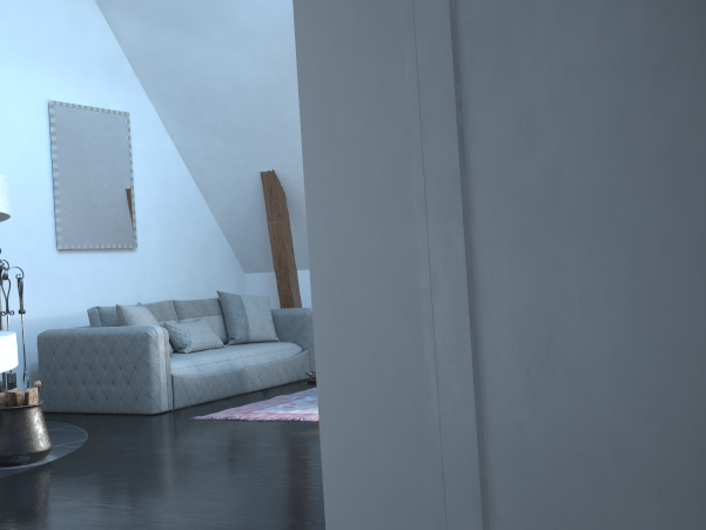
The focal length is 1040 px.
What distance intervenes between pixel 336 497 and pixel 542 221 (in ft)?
3.56

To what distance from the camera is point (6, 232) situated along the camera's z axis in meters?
7.67

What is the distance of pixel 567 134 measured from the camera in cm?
111

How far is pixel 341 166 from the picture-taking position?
1.94 meters

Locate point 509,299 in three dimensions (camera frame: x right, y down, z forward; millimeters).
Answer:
(188, 41, 1275)

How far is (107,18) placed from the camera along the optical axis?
28.9 feet

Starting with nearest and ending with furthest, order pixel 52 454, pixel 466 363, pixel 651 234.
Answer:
pixel 651 234 → pixel 466 363 → pixel 52 454

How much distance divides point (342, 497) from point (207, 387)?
5.71m

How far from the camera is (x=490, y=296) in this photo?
133 cm

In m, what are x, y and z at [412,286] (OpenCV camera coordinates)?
(0.09, 0.03, 1.61)

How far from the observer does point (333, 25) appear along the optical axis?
193 cm

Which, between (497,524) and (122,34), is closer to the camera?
(497,524)

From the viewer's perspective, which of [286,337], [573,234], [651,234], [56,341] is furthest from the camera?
[286,337]

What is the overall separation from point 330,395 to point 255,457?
10.6ft

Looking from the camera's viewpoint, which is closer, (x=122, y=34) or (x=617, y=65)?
(x=617, y=65)

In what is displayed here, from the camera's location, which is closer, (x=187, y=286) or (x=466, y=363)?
(x=466, y=363)

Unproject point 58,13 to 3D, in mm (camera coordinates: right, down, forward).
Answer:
(-2392, -2042, 8308)

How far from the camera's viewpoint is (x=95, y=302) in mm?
8505

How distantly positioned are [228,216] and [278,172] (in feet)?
2.95

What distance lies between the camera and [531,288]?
1215 millimetres

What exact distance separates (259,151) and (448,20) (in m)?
8.02

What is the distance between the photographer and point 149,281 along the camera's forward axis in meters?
9.15

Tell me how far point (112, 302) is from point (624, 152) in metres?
8.03
